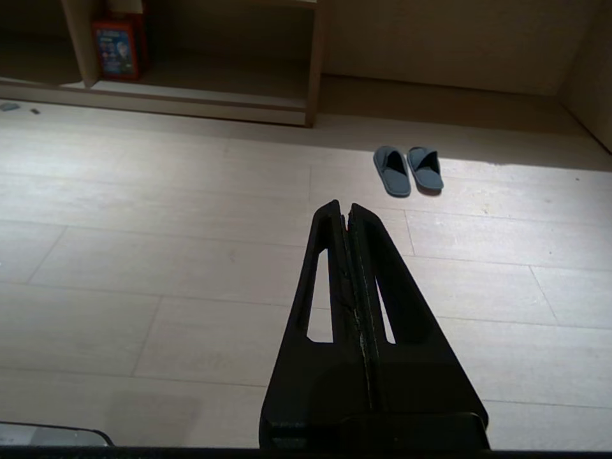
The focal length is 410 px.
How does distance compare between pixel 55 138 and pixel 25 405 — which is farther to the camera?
pixel 55 138

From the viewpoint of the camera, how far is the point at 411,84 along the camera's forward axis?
193.0 centimetres

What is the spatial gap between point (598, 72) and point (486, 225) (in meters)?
1.05

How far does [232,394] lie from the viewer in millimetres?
756

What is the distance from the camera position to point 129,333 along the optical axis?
32.84 inches

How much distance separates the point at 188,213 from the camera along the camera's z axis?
3.687 feet

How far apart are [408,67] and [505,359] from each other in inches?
57.51

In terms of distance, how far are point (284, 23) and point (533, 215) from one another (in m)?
1.28

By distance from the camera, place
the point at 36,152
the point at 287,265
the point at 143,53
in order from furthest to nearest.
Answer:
the point at 143,53, the point at 36,152, the point at 287,265

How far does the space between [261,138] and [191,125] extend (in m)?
0.26

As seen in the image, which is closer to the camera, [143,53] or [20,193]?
[20,193]

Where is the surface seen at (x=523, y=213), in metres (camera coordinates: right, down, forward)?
(0.672, -0.049, 1.250)

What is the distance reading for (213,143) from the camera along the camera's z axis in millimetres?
1402

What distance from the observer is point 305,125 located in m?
1.54

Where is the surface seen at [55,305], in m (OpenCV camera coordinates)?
(-0.527, 0.159, 0.868)

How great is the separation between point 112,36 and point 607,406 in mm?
1782

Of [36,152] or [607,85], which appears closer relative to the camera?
[36,152]

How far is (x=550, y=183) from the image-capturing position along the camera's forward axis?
1.39 metres

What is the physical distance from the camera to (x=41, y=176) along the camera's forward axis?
118.8cm

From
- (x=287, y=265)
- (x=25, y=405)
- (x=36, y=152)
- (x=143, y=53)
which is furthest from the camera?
(x=143, y=53)

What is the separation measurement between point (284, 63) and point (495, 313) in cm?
137.1

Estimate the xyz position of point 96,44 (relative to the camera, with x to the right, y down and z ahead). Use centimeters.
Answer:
(-75.2, -66.3, 147.8)

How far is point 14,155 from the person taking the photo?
125.4 centimetres
